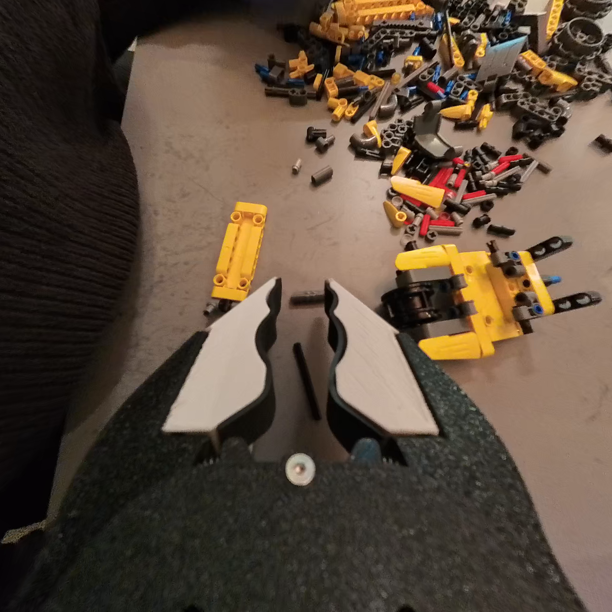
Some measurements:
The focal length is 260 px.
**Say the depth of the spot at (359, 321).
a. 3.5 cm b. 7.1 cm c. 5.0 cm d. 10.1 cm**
d.

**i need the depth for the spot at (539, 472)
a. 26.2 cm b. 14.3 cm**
b.

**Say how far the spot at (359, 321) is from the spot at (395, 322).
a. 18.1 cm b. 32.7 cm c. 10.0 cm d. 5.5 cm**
d.

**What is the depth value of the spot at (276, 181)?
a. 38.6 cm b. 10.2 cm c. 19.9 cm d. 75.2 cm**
c.

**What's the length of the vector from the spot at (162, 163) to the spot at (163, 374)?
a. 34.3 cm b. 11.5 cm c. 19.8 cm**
c.

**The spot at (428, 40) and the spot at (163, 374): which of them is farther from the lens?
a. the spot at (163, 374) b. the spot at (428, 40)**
b.

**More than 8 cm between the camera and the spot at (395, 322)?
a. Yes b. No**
a.

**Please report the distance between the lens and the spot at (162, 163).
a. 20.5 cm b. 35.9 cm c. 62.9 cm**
a.

